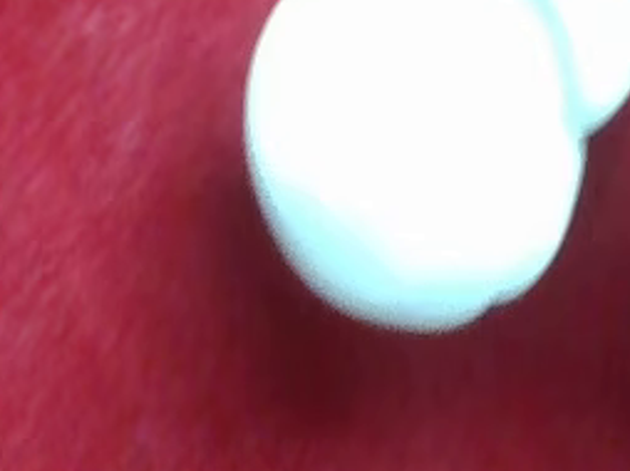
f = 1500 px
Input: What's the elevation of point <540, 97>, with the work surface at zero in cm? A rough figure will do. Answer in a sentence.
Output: It's 4 centimetres up.
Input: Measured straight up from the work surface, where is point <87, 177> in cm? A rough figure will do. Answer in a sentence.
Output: It's 0 centimetres up.
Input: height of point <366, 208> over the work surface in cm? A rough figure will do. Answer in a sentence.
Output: It's 3 centimetres up.
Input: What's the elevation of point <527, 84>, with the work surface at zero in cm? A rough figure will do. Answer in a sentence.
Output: It's 4 centimetres up.
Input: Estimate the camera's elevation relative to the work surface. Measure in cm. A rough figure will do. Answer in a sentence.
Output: The camera is at 19 centimetres.
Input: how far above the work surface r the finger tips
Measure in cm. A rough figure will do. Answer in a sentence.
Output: The tips are 7 centimetres up.
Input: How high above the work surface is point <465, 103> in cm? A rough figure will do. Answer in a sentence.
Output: Its height is 3 centimetres.
